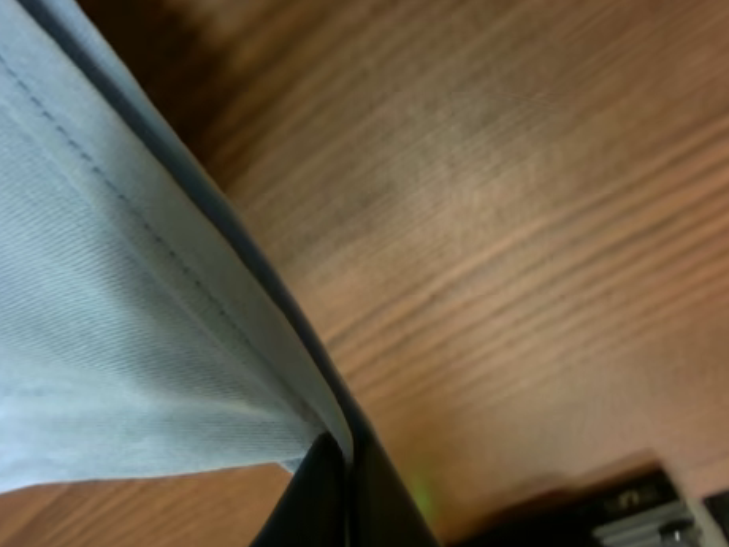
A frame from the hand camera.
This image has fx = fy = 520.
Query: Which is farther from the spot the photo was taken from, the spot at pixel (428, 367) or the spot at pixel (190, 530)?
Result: The spot at pixel (190, 530)
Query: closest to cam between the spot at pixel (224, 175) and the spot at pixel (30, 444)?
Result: The spot at pixel (224, 175)
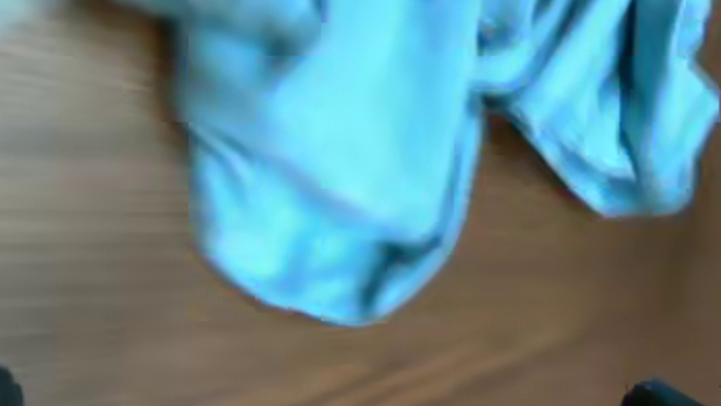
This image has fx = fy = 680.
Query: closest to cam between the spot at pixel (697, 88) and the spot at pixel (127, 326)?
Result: The spot at pixel (127, 326)
